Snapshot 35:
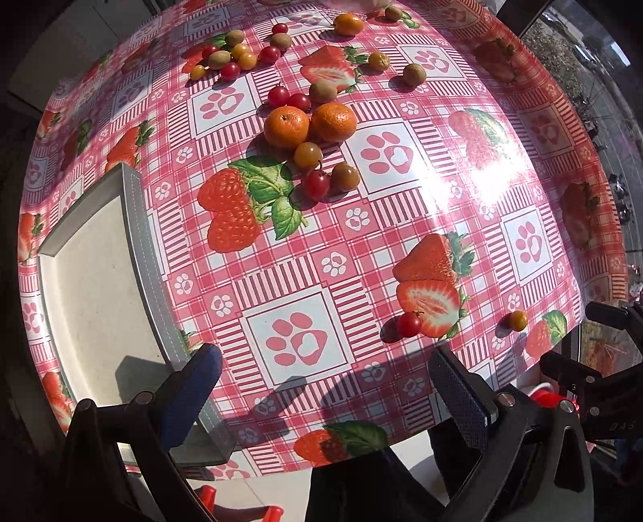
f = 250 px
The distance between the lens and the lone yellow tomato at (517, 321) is 18.0 cm.
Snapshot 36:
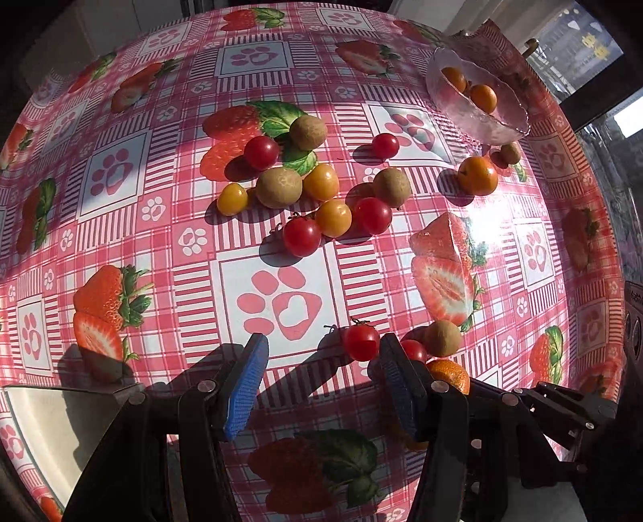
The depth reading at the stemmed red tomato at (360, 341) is 13.2 cm.
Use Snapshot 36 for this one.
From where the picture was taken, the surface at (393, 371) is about 9.6 cm away.
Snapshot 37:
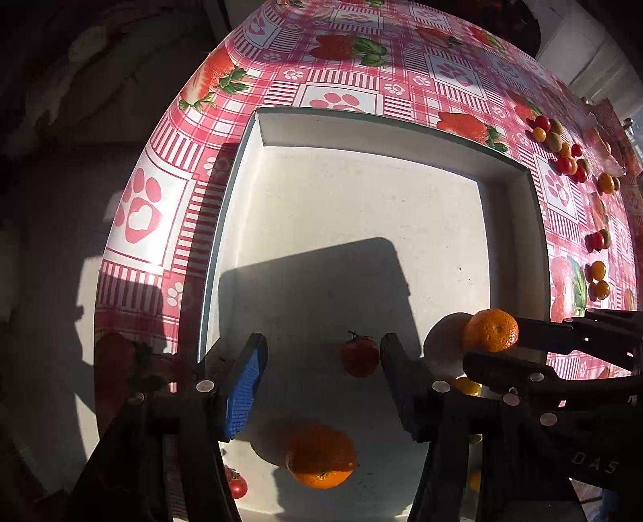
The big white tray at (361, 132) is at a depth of 15.0 cm.
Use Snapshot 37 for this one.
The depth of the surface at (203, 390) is 7.3 cm.
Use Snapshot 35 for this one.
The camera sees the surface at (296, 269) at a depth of 19.6 cm.
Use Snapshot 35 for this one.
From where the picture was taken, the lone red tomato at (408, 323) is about 18.0 cm away.
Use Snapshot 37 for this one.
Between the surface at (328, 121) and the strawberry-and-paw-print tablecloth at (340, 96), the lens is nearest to the surface at (328, 121).
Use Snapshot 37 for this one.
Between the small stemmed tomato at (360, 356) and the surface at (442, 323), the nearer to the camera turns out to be the small stemmed tomato at (360, 356).
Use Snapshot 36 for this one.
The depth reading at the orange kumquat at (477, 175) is 15.7 cm.
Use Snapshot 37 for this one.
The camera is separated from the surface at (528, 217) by 14.1 cm.
